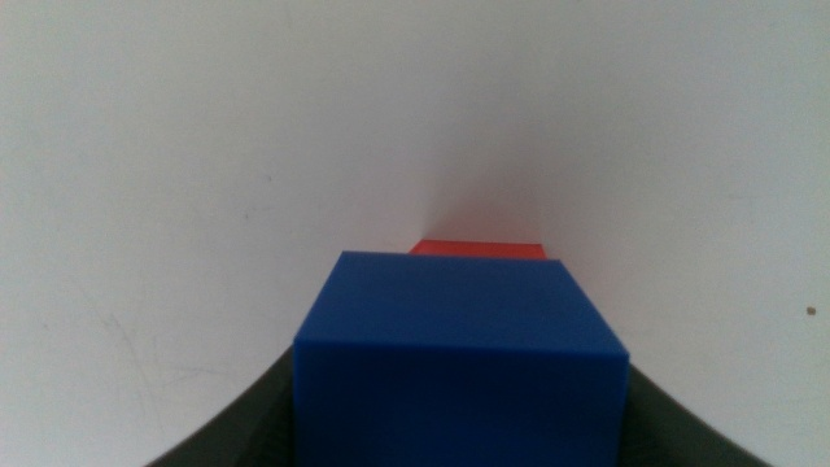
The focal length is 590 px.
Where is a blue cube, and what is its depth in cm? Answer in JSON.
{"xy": [462, 363], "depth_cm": 9.9}
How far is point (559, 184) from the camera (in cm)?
22.6
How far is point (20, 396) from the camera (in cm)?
25.7
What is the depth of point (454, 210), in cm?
23.0
